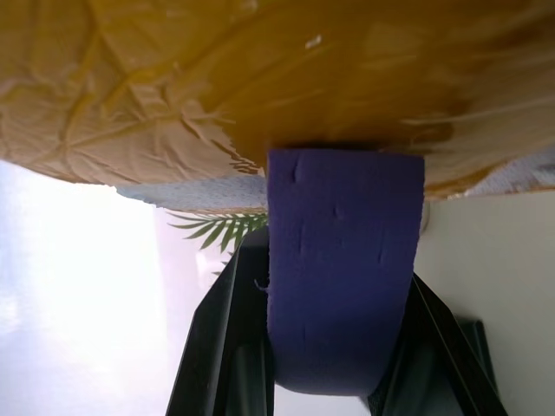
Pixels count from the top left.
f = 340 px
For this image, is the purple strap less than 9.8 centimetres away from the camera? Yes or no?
Yes.
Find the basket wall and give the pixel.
No basket wall in view, so I can't say.
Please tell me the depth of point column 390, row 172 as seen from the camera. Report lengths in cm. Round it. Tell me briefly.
Approximately 5 centimetres.
